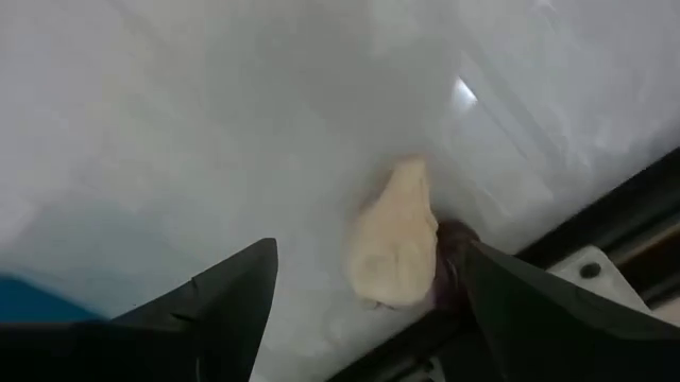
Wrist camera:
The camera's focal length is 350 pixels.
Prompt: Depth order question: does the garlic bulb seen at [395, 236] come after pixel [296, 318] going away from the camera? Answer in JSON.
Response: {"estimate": false}

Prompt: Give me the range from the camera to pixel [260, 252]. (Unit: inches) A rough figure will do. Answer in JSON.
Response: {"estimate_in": 4}

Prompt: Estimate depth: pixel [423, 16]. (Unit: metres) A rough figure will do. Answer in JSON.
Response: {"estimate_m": 0.13}

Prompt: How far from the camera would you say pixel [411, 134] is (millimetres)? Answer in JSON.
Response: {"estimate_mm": 151}

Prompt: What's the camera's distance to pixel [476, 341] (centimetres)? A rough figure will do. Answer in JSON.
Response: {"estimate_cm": 17}

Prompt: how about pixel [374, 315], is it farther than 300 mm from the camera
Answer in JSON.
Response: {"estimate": false}

